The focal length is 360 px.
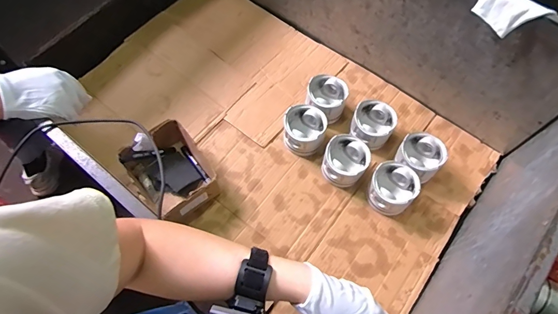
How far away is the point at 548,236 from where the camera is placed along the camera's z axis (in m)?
0.468

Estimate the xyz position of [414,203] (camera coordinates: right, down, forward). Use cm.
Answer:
(33.2, 11.5, 87.7)

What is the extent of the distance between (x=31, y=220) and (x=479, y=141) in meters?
1.001

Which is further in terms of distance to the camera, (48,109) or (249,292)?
(48,109)

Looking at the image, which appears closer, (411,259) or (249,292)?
(249,292)

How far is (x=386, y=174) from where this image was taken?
86.5 cm

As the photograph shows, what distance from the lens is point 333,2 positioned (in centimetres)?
95.3

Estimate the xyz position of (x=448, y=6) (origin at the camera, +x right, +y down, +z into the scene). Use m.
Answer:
(0.354, -0.313, 0.746)

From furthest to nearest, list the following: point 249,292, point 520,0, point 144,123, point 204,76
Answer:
point 204,76 → point 144,123 → point 520,0 → point 249,292

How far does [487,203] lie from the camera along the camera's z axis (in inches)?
32.33

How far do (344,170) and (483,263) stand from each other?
0.336 metres

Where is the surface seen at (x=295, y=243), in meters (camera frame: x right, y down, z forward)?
(0.039, 0.202, 0.834)

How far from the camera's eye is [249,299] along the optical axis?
0.395 m

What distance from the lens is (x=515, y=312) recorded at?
426mm

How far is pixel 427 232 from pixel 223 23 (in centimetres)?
84.0

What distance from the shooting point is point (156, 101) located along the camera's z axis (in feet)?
3.217

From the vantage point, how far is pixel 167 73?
102.7 cm

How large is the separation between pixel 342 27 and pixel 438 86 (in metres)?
0.306

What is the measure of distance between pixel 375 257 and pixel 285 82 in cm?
52.9

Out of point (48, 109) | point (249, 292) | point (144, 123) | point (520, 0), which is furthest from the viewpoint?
point (144, 123)

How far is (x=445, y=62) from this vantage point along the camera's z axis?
855 millimetres

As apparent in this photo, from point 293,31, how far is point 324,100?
1.059 feet

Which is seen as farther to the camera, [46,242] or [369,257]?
[369,257]
